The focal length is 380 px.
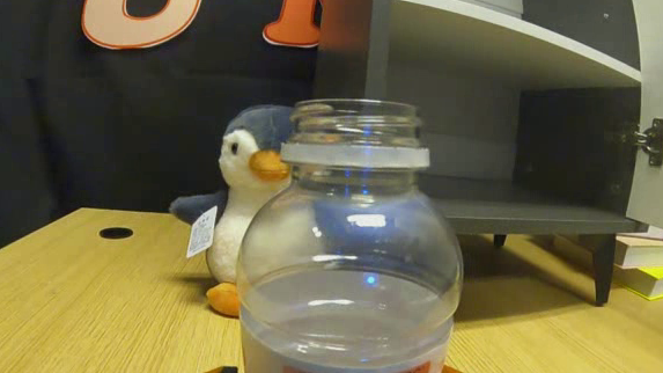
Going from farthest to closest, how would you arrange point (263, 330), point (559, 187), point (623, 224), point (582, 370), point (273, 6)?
point (273, 6)
point (559, 187)
point (623, 224)
point (582, 370)
point (263, 330)

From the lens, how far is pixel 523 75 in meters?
0.458

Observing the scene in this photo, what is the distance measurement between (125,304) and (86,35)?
0.646m

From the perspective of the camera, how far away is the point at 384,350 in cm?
8.5

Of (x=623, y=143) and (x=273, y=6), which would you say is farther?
(x=273, y=6)

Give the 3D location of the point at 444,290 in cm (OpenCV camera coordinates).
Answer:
(3.1, 3.2, 9.4)

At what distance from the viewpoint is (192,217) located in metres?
0.374

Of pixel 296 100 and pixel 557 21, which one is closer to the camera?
pixel 557 21

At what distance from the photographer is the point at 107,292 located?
0.342m

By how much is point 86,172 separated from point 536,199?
82.2 centimetres

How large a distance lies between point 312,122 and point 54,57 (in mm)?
829

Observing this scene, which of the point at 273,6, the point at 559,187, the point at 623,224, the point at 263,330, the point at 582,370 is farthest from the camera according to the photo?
the point at 273,6

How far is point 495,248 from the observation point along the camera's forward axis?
594 mm

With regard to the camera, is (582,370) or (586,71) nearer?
(582,370)

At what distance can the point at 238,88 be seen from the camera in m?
0.667

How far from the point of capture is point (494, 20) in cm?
27.4

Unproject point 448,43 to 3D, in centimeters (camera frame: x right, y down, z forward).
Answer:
(13.0, -18.1, 36.9)

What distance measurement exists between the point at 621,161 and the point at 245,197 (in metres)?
0.451

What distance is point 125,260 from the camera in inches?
17.36

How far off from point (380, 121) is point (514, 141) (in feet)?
1.913

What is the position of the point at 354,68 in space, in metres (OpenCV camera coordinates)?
(0.021, -0.117, 0.310)

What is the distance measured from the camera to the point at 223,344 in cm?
28.7

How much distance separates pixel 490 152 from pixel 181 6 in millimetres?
661
